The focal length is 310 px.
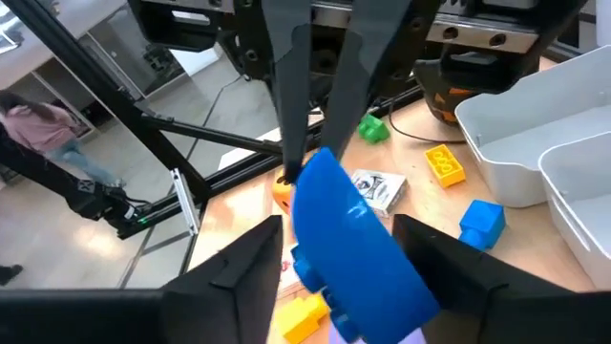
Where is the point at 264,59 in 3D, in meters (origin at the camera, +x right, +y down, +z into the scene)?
(-0.019, -0.052, 0.141)

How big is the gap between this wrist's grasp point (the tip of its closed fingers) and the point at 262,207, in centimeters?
50.7

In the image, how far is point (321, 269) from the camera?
3.18 inches

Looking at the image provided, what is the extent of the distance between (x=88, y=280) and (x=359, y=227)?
127.62 inches

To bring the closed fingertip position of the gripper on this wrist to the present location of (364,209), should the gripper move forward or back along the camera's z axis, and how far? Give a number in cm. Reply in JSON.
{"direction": "back", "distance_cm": 2.9}

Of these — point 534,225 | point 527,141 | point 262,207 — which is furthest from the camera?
point 262,207

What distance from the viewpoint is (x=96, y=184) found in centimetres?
71.9

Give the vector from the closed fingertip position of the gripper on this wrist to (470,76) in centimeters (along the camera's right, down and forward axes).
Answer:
(7.3, -6.8, 4.7)

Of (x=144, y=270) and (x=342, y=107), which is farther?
(x=144, y=270)

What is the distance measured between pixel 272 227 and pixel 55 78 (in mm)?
6079

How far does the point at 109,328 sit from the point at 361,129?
584mm

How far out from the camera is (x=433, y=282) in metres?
0.077

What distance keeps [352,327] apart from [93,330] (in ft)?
0.203

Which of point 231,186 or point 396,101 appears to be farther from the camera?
point 231,186

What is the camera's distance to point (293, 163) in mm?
102

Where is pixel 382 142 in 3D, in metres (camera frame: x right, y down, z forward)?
(0.140, -0.058, 0.570)

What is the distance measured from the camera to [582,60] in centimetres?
36.3

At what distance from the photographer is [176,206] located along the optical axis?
76.1 cm

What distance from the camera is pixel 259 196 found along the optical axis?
0.639 metres

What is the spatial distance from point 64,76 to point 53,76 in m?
0.128

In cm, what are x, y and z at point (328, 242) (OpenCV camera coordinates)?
(0.6, 1.8, 8.1)

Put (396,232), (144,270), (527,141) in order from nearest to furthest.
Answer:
(396,232) < (527,141) < (144,270)

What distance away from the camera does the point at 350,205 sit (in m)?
0.081

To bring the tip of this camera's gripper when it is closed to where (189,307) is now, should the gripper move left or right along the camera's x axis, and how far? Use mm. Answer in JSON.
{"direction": "left", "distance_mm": 26}

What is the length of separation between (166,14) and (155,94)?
18.639 ft

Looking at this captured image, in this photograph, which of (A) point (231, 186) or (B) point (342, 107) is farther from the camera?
(A) point (231, 186)

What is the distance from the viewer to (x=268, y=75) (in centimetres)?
14.7
